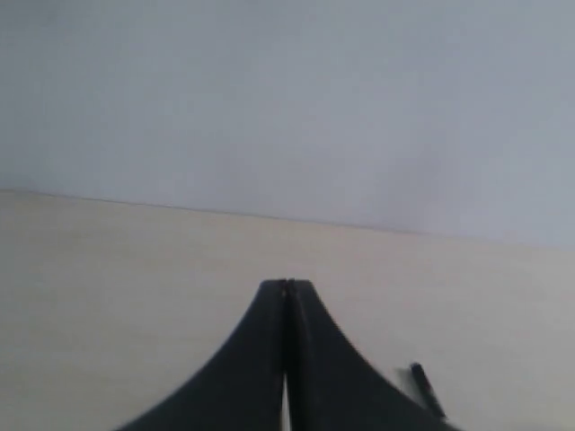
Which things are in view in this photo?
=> Dark gripper, slim dark object, pale surface, plain wall
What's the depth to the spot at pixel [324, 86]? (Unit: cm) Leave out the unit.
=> 68.2
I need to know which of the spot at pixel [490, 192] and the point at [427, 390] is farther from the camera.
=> spot at pixel [490, 192]
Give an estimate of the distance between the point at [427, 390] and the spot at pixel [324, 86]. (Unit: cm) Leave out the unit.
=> 44.6
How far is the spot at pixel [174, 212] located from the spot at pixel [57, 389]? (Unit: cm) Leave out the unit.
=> 36.4
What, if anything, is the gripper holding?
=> Nothing that can be seen
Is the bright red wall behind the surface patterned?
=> The wall is plain and pale bluish-grey, not red.
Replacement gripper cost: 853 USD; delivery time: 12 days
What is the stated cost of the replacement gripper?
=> The stated cost of the replacement gripper is 853 USD.
